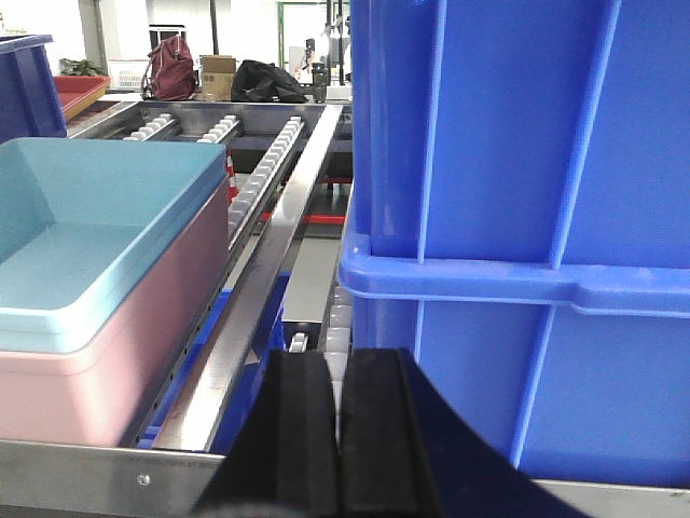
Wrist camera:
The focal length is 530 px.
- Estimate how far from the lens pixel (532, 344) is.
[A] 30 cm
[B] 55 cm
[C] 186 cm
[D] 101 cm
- A
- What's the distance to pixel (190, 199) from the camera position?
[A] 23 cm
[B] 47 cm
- B
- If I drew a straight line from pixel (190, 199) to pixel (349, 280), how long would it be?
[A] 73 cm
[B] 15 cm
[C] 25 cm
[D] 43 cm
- C
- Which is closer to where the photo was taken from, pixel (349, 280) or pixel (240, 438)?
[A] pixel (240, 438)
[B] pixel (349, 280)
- A
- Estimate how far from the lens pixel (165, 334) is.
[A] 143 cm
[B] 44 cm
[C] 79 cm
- B
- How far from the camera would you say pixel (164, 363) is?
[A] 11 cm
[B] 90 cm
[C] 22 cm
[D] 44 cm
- D
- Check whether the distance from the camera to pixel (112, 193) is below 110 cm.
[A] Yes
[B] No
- A
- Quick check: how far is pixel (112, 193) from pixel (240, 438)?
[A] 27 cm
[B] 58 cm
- B
